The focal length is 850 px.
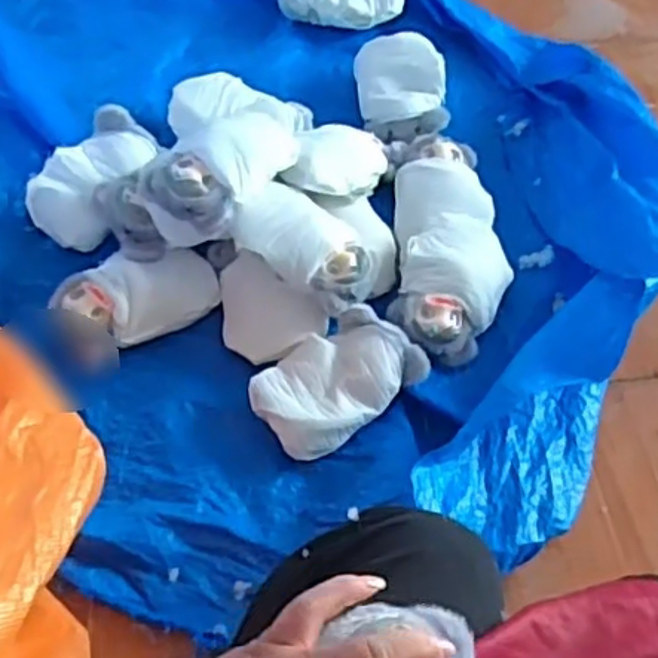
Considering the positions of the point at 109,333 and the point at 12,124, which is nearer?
the point at 109,333

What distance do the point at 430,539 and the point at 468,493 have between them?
282mm

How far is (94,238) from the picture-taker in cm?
103.2

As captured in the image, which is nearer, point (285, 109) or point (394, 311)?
point (394, 311)

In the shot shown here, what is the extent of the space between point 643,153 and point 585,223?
117 millimetres

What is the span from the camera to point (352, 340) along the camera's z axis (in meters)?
0.915

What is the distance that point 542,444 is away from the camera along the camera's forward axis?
872mm

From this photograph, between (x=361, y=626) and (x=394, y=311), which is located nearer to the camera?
(x=361, y=626)

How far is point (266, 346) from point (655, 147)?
21.29 inches

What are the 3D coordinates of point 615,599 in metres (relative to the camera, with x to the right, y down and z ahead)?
(0.188, 0.177, 0.545)

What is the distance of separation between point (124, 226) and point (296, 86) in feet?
1.192

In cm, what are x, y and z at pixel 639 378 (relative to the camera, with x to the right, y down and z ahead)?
(36.2, 5.7, 97.3)

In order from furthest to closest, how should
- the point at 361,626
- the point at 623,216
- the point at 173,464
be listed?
1. the point at 623,216
2. the point at 173,464
3. the point at 361,626

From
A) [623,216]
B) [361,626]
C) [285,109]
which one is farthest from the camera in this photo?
[285,109]

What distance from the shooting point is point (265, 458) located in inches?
35.60

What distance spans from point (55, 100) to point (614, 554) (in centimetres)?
90.4

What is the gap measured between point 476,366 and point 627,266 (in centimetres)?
20.3

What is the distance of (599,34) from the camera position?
1.308 meters

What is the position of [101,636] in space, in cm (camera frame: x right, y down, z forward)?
(-21.4, 29.0, 80.0)

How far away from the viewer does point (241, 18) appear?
1.278 m

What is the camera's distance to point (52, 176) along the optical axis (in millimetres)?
1015

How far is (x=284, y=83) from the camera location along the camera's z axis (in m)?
1.211

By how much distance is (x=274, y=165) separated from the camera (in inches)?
38.58
